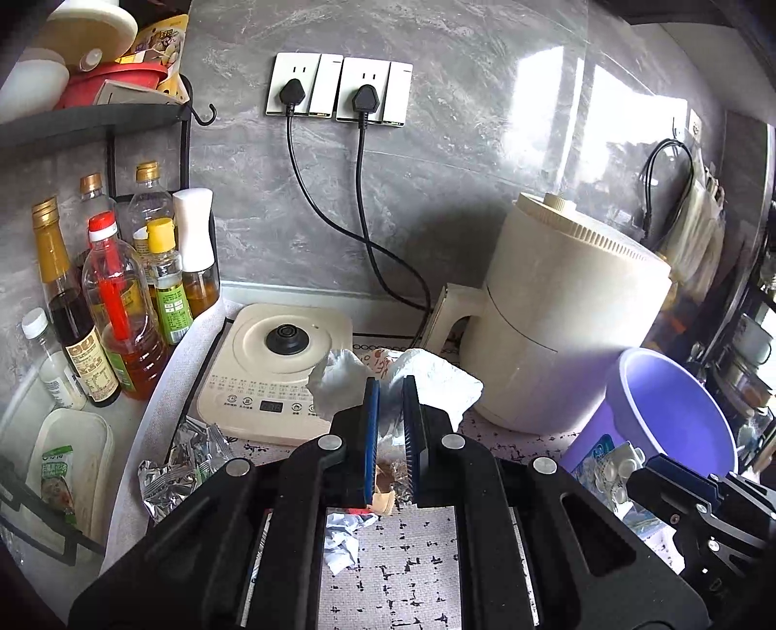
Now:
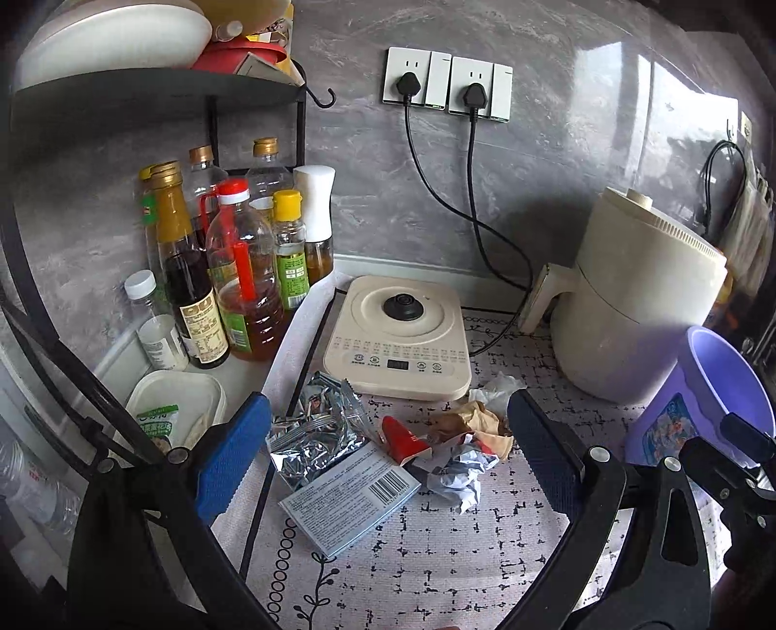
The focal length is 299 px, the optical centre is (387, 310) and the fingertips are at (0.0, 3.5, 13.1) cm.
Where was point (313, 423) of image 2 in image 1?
[172, 473]
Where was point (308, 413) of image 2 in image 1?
[169, 462]
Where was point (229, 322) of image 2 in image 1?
[111, 361]
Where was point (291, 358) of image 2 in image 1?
[170, 398]
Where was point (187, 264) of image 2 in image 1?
[69, 303]
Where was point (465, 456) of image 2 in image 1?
[328, 518]
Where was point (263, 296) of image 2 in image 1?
[137, 334]
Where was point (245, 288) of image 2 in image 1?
[116, 327]
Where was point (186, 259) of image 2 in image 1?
[68, 297]
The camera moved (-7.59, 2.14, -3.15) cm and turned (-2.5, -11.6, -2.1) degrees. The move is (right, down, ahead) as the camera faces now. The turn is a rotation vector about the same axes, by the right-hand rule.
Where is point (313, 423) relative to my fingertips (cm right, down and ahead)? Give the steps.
Same point in image 1: (172, 473)
Lens distortion: too large to triangulate
Depth ~ 22.9 cm
Right of the camera ~ -6.1 cm
Down from the camera ~ 9.3 cm
From the fingertips = (right, down, depth) - fingertips = (-6.1, 9.3, 22.9) - (0.0, 3.5, 13.1) = (-6.1, 5.8, 9.8) cm
Between the fingers? no
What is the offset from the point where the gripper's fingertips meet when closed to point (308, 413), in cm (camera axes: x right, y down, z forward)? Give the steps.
Same point in image 1: (169, 462)
Lens distortion: too large to triangulate
Depth ~ 24.0 cm
Right of the camera ~ -6.8 cm
Down from the camera ~ 8.8 cm
From the fingertips = (right, down, depth) - fingertips = (-6.8, 8.8, 24.0) - (0.0, 3.5, 13.1) = (-6.8, 5.3, 10.9) cm
Between the fingers? no
